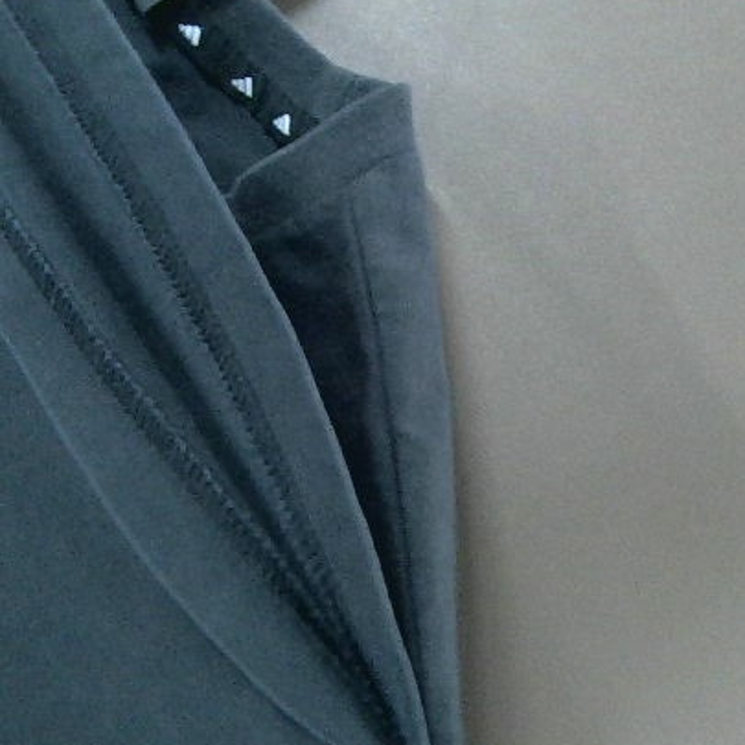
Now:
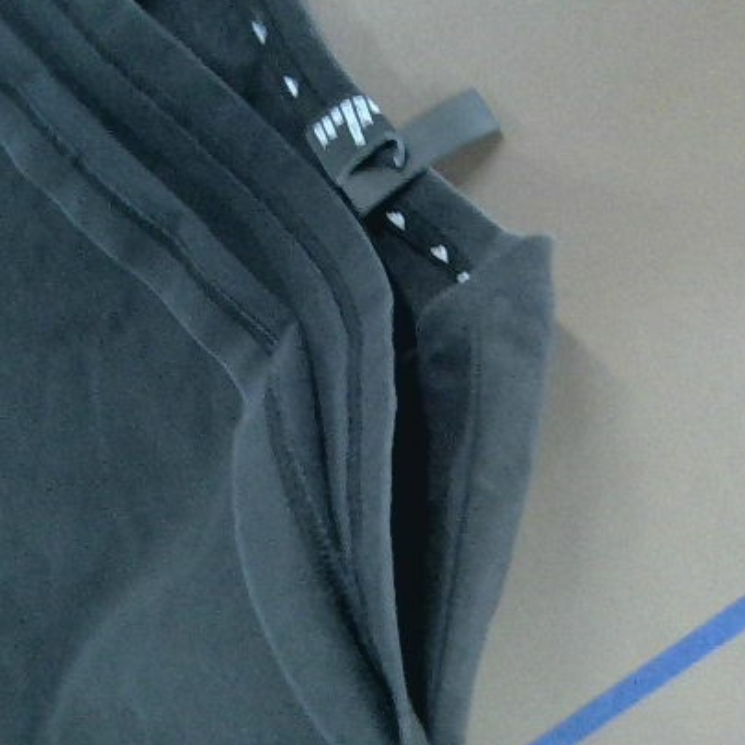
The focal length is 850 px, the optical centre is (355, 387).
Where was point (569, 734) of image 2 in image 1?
out of view
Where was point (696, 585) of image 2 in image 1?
out of view
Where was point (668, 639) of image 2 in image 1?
out of view
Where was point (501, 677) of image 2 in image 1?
out of view
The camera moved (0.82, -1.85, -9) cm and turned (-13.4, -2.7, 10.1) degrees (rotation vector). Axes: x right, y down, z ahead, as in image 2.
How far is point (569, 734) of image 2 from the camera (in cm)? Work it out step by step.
In image 1: out of view, so can't triangulate
Estimated depth ≈ 31.8 cm
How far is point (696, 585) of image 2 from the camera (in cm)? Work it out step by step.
In image 1: out of view, so can't triangulate
Estimated depth ≈ 30.0 cm
